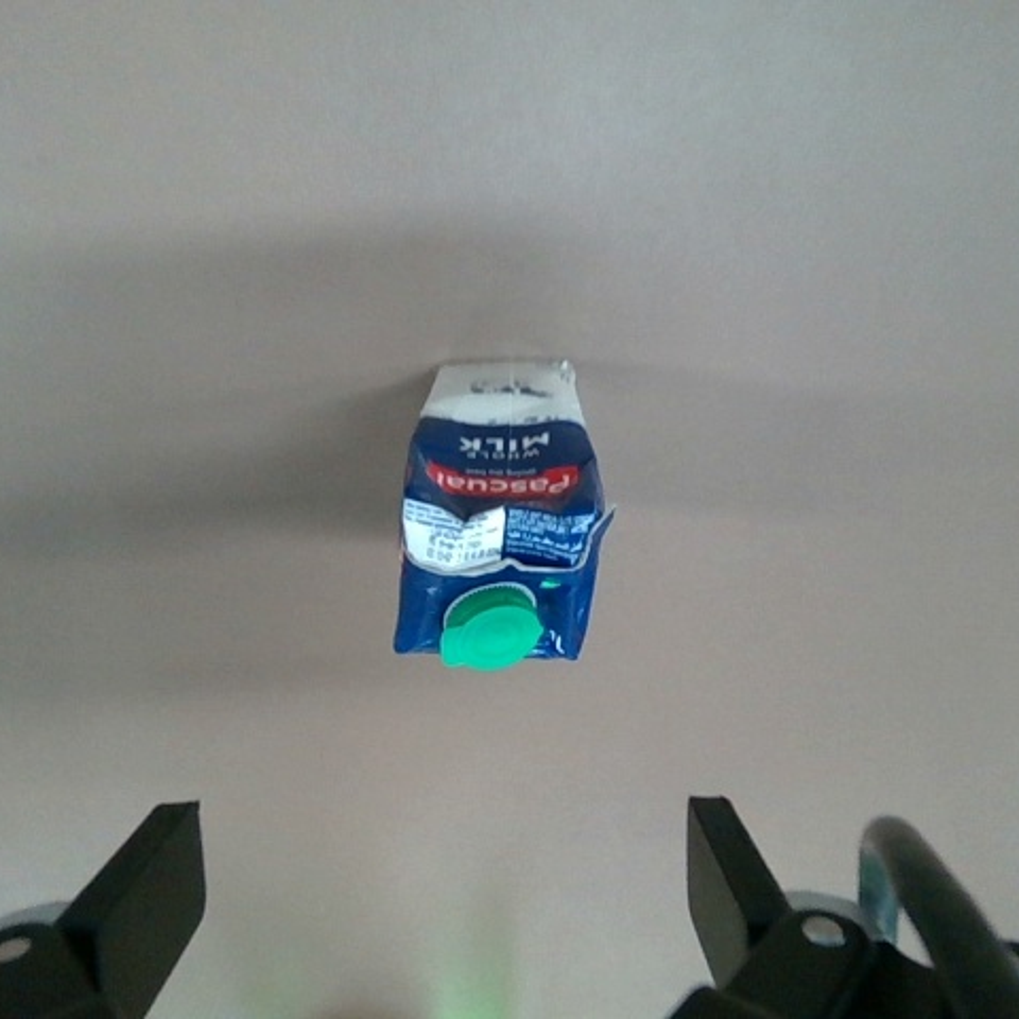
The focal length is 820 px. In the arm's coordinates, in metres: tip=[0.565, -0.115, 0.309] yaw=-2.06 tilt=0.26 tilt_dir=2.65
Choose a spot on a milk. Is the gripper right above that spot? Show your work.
Milk: at (495, 563)
Where the gripper would land: (462, 566)
Gap right in the image ≈ 0.011 m
Gap up in the image ≈ 0.000 m
Image right, in the arm's axes = (cos(yaw), sin(yaw)) = (cos(-2.06), sin(-2.06)) = (-0.470, -0.883)
Image up, in the arm's axes = (-sin(yaw), cos(yaw)) = (0.883, -0.470)
Move = gap right * image right + gap up * image up = 0.011 * (-0.470, -0.883) + 0.000 * (0.883, -0.470) = (-0.005, -0.010) m
Goal = tip + move = (0.565, -0.115) + (-0.005, -0.010) = (0.560, -0.125) m
Length of the move = sqrt((-0.005)^2 + (-0.010)^2) = 0.011 m
Lined up (within 0.02 m)? 0.011 < 0.02, so yes
